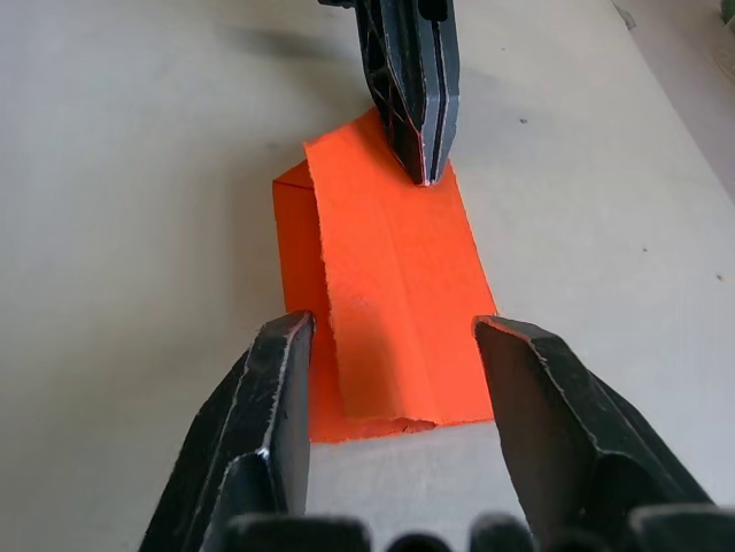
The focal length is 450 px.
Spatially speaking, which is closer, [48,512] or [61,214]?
[48,512]

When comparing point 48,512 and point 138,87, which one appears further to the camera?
point 138,87

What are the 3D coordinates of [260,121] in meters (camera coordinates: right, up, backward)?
(-0.036, 0.051, -0.150)

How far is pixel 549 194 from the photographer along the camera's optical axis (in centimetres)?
19.1

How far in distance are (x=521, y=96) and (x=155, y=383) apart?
0.681 ft

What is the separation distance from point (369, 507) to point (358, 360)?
3.5 centimetres

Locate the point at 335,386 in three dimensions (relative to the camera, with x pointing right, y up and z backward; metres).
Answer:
(-0.008, -0.029, -0.113)

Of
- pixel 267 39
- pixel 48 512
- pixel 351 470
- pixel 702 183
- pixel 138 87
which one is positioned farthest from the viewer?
pixel 702 183

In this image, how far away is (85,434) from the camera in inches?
3.59

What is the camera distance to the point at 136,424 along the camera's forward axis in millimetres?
96

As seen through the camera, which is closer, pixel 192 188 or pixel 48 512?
pixel 48 512

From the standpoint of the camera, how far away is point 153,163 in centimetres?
12.7

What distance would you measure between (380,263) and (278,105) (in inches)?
2.83

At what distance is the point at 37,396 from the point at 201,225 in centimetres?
5.5

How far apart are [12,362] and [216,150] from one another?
3.05 inches

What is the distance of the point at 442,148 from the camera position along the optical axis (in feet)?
0.504

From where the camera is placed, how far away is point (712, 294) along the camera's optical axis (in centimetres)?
20.8

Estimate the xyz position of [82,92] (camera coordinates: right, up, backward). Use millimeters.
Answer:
(-84, 53, -130)

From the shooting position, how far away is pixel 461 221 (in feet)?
0.508

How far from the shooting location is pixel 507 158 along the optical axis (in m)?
0.190

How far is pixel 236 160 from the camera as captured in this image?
0.455 feet

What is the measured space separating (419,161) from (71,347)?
0.112 metres

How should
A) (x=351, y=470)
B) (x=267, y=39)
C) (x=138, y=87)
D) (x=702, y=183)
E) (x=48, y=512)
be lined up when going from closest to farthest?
1. (x=48, y=512)
2. (x=351, y=470)
3. (x=138, y=87)
4. (x=267, y=39)
5. (x=702, y=183)
